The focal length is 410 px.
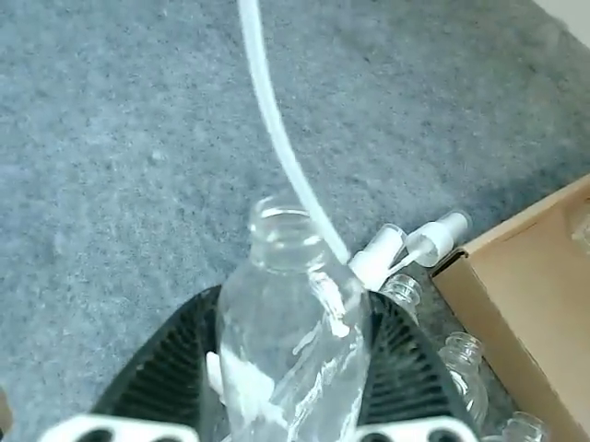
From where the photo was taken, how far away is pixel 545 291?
25.7 centimetres

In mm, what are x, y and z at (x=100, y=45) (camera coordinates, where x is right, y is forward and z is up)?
(-144, 293, 124)

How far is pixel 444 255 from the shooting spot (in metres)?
0.242

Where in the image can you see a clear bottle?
(291,351)

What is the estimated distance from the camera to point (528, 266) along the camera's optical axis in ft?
0.863

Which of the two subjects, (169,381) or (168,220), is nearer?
(169,381)

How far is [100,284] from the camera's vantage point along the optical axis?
220 millimetres

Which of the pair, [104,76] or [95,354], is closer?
[95,354]

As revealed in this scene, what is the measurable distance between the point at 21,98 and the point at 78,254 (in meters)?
0.118

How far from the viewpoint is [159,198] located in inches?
9.74

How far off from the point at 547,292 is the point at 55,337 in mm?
277

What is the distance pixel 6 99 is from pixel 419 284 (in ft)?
0.922

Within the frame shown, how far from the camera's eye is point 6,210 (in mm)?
230

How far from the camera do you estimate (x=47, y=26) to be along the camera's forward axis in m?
0.294

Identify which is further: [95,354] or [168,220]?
[168,220]

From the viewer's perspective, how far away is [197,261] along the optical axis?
0.766 ft

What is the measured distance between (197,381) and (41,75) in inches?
10.66

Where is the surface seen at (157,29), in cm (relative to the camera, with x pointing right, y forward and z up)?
(-11.0, 30.8, 14.2)
